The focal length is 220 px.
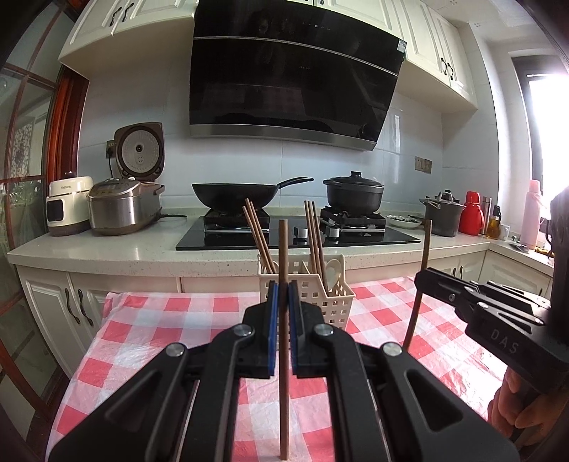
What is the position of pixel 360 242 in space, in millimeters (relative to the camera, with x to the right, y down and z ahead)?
(236, 27, 652)

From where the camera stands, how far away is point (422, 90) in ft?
3.024

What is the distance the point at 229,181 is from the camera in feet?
3.335

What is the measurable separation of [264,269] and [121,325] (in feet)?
1.078

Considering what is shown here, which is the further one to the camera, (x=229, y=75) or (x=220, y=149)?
(x=220, y=149)

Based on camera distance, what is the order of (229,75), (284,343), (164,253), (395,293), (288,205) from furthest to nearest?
(288,205)
(229,75)
(395,293)
(164,253)
(284,343)

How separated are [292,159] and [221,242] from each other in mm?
653

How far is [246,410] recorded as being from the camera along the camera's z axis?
0.704 ft

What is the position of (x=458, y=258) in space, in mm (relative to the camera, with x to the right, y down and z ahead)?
(758, 108, 723)

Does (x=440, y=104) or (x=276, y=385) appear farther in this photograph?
(x=440, y=104)

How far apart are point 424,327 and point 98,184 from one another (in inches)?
41.56

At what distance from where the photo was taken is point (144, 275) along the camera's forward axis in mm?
454

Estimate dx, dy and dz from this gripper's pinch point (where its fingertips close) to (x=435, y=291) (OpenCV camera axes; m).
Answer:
(0.114, 0.009, 0.002)

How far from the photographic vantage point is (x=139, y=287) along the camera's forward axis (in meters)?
0.461

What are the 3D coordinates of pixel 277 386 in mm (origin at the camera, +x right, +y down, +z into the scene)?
(-9, 219, 261)

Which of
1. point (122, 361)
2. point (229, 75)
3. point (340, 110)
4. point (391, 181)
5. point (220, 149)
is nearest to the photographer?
point (122, 361)

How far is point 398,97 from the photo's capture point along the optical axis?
3.555 ft

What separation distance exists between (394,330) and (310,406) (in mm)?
246

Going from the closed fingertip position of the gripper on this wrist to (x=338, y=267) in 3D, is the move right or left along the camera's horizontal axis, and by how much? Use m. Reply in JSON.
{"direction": "right", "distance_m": 0.097}

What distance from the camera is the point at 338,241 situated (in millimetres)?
661

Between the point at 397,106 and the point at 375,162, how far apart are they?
447 millimetres

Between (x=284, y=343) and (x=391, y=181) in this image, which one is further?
(x=391, y=181)

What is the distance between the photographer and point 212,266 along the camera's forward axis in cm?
47.1

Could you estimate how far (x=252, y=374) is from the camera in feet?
0.204

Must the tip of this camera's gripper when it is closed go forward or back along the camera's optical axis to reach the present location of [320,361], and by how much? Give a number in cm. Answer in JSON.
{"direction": "back", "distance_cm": 6.5}

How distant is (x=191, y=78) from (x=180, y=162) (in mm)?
415

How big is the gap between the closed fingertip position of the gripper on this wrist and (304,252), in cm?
43.0
